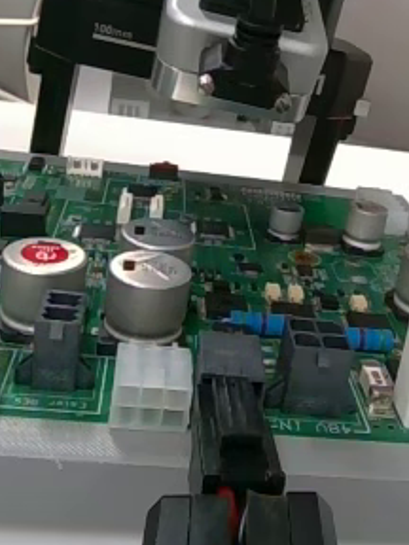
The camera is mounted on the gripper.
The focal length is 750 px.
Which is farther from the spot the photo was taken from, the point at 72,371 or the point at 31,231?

The point at 31,231

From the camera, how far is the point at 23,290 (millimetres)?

160 millimeters

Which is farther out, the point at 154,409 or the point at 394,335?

The point at 394,335

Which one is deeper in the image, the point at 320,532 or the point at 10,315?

The point at 10,315

